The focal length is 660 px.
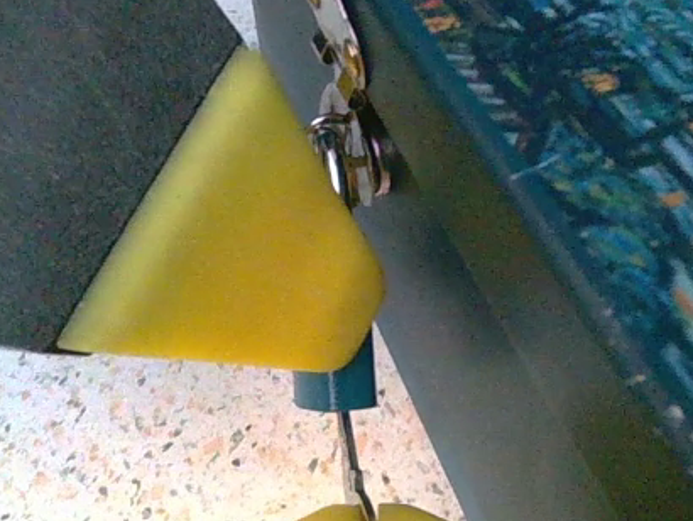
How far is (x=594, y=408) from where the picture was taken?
62mm

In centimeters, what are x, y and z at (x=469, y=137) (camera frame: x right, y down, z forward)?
(1.3, -1.2, 6.8)

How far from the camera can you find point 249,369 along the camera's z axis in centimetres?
16.8

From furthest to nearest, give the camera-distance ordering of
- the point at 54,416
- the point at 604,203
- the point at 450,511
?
1. the point at 54,416
2. the point at 450,511
3. the point at 604,203

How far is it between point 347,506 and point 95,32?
6.4 centimetres

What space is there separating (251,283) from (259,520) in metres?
0.093

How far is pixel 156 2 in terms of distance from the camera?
6.5 cm

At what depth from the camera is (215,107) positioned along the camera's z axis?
0.220 feet

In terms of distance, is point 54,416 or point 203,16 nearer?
point 203,16

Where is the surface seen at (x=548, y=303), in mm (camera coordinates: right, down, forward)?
(20, 4, 64)

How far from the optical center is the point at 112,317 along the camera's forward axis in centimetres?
6.4

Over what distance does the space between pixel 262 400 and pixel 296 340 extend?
0.285 feet

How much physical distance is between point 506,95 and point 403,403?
0.098m

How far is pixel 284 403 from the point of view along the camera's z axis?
0.528ft

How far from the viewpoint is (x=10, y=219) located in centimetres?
6.1

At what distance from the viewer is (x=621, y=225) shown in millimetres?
60

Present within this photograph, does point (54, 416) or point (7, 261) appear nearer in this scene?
point (7, 261)

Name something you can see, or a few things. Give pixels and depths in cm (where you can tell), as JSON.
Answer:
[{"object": "key", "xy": [354, 466]}, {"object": "bluish padlock", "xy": [333, 389], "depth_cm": 9.1}]
